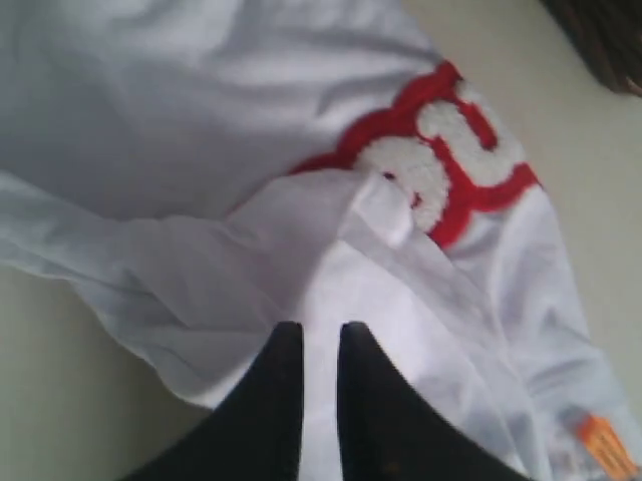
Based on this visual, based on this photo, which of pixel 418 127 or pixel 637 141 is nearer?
pixel 418 127

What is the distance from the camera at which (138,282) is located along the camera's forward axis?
17.9cm

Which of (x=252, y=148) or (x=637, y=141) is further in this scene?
(x=637, y=141)

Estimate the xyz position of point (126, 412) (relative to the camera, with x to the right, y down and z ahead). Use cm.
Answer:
(-7.7, 7.7, 20.0)

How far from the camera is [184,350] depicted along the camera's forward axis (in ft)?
0.540

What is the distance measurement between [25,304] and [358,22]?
0.637ft

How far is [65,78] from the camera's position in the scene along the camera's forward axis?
20.0cm

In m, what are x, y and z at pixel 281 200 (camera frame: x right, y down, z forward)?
(-0.015, -0.008, 0.197)

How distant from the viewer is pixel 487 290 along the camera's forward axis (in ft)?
0.727

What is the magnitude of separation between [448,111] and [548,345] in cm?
12.0

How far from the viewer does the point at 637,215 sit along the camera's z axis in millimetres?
301

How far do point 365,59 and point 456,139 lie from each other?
0.208 ft

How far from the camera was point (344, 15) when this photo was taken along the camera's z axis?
245 millimetres

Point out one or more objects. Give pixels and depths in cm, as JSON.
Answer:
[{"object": "orange tag", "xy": [602, 441], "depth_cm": 24.0}]

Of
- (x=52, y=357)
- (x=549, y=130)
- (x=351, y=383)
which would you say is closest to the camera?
(x=351, y=383)

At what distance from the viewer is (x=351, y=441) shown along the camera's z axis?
0.310 ft

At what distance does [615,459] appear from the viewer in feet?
0.803

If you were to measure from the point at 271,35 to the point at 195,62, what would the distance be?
38 millimetres
